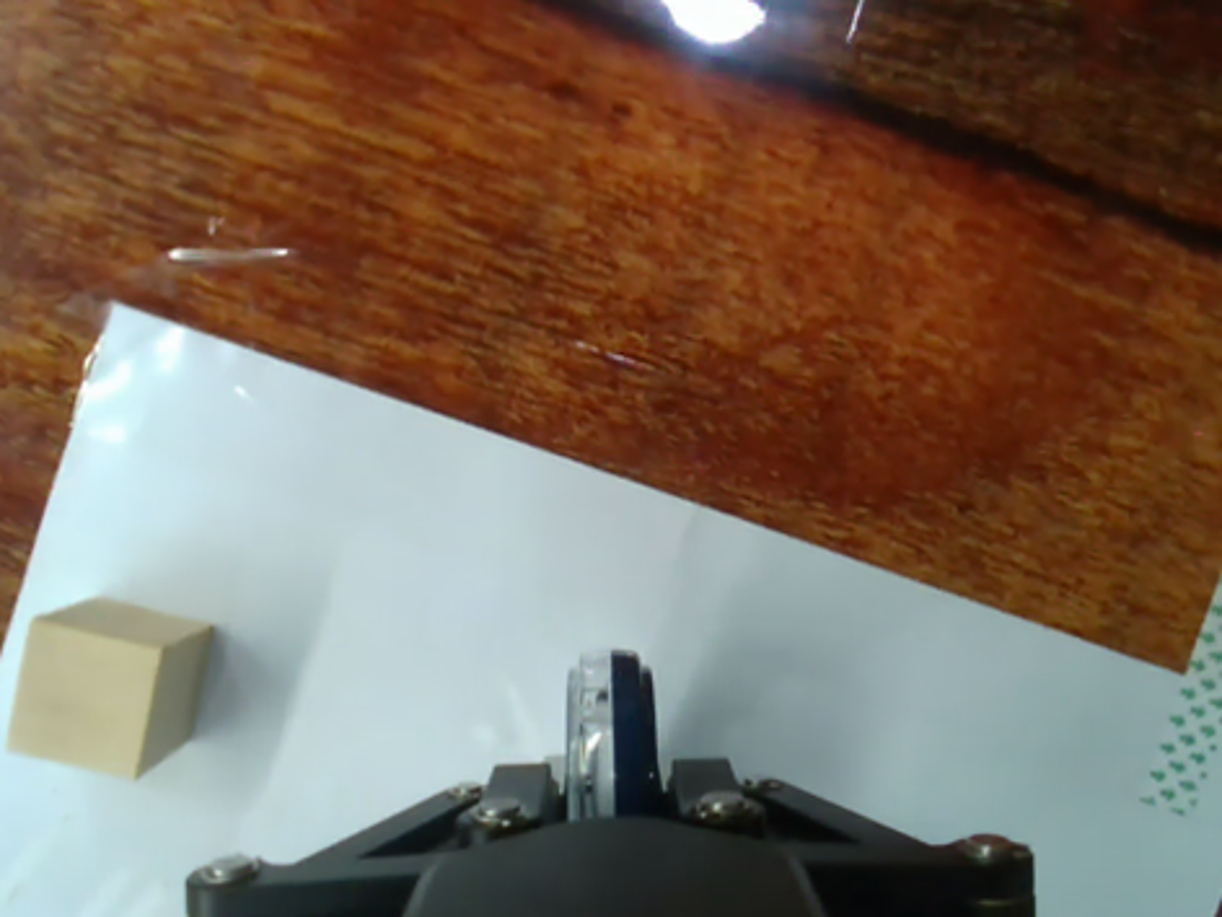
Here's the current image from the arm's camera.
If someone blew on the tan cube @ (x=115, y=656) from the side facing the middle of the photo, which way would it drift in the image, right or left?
Left
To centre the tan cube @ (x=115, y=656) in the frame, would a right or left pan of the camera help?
Left
